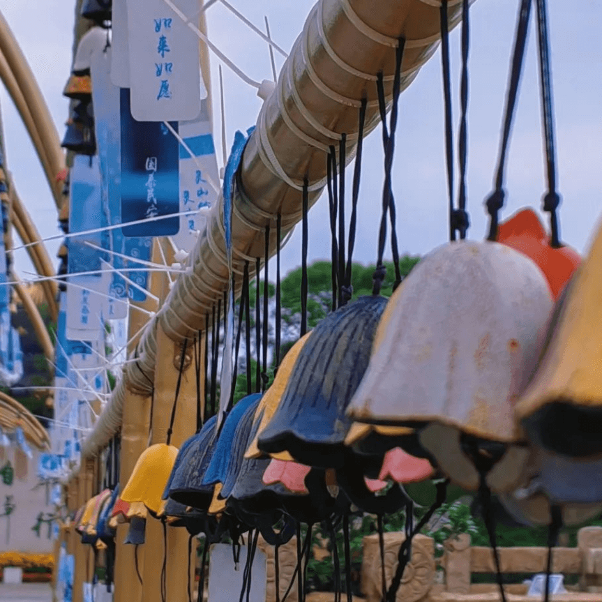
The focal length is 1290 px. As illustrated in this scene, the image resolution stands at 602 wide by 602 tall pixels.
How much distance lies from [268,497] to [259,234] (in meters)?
1.03

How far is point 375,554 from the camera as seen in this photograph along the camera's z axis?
9256mm

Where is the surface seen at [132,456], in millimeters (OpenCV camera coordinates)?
(-774, 717, 5922)

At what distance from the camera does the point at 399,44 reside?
1.62m

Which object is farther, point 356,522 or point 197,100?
point 356,522

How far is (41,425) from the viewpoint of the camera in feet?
111

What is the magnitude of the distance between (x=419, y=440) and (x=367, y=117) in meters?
0.97

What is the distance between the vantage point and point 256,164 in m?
2.40

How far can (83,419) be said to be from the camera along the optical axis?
1338cm

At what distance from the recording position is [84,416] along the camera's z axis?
43.7 ft

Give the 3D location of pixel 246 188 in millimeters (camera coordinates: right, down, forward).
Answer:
(-107, -221, 2533)

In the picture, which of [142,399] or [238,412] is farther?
[142,399]

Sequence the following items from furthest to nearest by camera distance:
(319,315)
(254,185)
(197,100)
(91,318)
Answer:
(319,315), (91,318), (197,100), (254,185)

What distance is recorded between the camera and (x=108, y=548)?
7.10 meters

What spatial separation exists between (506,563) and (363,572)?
4.44 metres

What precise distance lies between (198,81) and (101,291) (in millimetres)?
4308

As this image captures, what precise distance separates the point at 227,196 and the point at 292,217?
207 millimetres

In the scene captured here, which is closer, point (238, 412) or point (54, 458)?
point (238, 412)

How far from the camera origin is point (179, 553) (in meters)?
4.23

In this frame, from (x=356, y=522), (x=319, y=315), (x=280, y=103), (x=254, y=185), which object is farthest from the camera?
(x=319, y=315)

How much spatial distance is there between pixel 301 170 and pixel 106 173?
3257mm

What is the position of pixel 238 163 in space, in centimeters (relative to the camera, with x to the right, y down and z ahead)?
(-12, -27, 250)

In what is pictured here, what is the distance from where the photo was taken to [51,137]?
496 inches
